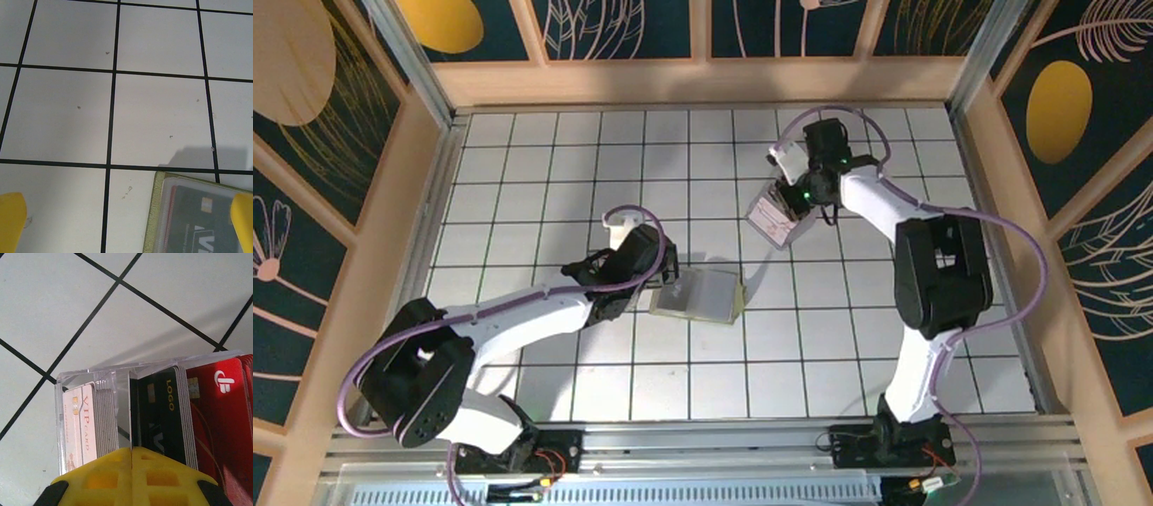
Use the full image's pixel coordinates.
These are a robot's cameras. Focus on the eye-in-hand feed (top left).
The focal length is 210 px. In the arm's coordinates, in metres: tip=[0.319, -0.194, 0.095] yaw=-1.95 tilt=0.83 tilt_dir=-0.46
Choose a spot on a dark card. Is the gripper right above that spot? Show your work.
Dark card: pixel (200, 221)
Going straight down, the gripper lands at: (117, 205)
Gap right in the image ≈ 0.069 m
Gap up in the image ≈ -0.012 m
Image right, in the arm's axes = (cos(yaw), sin(yaw)) = (cos(-1.95), sin(-1.95)) = (-0.370, -0.929)
Image up, in the arm's axes = (-sin(yaw), cos(yaw)) = (0.929, -0.370)
Move = gap right × image right + gap up × image up = 0.069 × (-0.370, -0.929) + (-0.012) × (0.929, -0.370) = (-0.037, -0.060) m
Target = tip + move = (0.319, -0.194) + (-0.037, -0.060) = (0.282, -0.254) m
Distance to move = √((-0.037)² + (-0.060)²) = 0.070 m
Lined up (within 0.02 m)? 0.070 ≥ 0.02, so no
